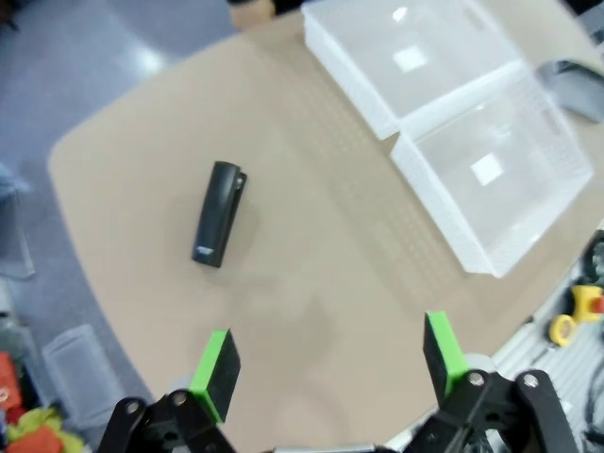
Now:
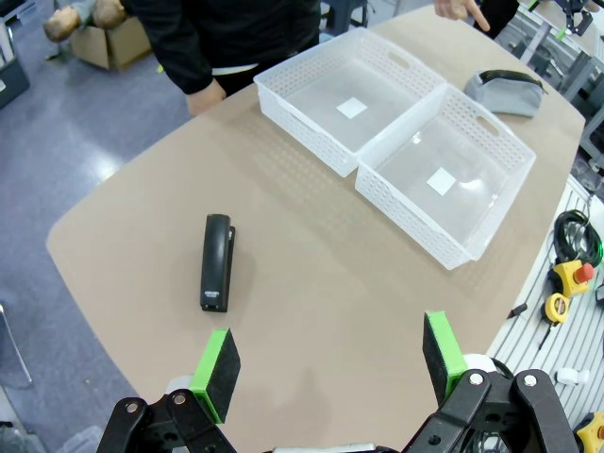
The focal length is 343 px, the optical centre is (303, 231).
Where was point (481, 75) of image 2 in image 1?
[558, 64]
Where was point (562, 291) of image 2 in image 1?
[572, 314]
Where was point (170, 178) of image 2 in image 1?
[187, 105]
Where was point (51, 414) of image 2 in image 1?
[47, 306]
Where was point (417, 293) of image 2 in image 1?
[426, 290]
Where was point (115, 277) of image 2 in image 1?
[111, 208]
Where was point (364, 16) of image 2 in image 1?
out of view
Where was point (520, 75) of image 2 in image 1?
[598, 77]
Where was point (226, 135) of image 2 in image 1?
[259, 64]
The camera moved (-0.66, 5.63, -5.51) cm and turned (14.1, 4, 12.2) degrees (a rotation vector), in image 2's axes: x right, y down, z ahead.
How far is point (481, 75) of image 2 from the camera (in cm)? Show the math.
Match in image 1: (558, 64)
Lens distortion: too large to triangulate
Depth ≈ 59.9 cm
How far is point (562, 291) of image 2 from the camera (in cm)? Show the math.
Match in image 1: (572, 314)
Lens distortion: too large to triangulate
Depth ≈ 61.5 cm
